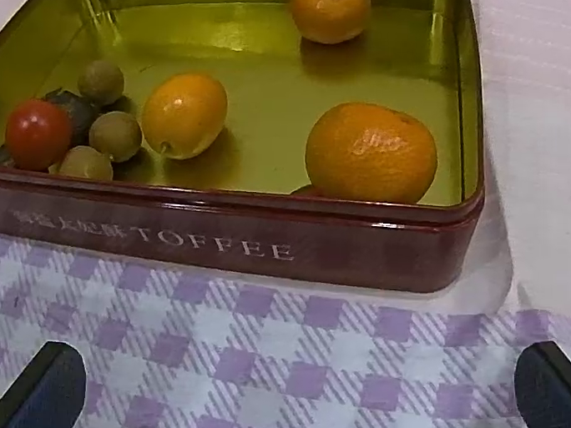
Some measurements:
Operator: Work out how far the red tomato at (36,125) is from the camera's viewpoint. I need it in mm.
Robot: about 198 mm
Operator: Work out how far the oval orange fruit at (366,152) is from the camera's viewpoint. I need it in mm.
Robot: about 150 mm
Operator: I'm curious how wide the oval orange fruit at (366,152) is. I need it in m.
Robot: about 0.040 m
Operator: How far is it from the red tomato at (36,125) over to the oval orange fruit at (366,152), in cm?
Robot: about 14.2 cm
